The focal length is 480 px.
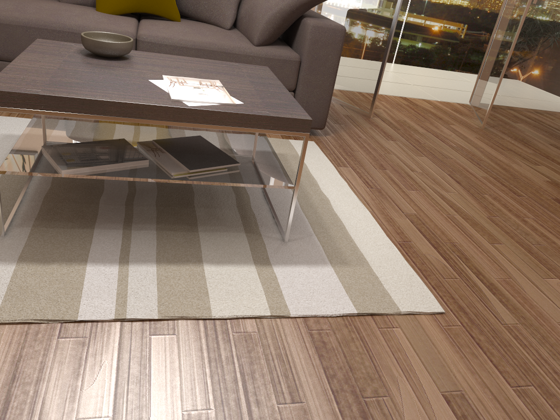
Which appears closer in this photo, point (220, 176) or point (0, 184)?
point (220, 176)

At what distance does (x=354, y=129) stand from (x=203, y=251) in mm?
2188

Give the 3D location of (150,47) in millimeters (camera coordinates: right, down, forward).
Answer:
(-769, -968, 2885)

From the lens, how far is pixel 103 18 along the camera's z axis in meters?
2.97

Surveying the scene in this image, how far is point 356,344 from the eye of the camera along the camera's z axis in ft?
5.26

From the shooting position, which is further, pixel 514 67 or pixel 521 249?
pixel 514 67

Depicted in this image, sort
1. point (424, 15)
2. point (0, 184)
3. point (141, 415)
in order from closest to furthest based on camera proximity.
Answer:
point (141, 415)
point (0, 184)
point (424, 15)

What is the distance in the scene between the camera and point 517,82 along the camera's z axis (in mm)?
5280

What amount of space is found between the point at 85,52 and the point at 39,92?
666mm

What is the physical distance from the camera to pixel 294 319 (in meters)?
1.66

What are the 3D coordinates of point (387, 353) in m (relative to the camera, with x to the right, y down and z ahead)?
(0.35, 0.47, 1.59)

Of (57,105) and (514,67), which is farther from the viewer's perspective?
(514,67)

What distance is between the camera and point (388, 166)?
3.15 meters

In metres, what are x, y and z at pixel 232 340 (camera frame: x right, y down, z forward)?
(-0.15, 0.41, 1.52)

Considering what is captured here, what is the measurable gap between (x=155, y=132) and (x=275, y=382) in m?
1.33

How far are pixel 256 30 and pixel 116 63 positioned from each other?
4.01ft

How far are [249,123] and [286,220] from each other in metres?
0.62

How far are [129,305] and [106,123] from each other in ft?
3.39

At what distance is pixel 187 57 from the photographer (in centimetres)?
243

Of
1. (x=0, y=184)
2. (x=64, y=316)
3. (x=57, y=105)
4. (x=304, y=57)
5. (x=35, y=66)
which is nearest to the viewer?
(x=64, y=316)

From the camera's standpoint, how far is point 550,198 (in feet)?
10.3

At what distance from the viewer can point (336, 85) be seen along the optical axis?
438cm

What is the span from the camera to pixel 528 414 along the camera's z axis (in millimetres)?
1456
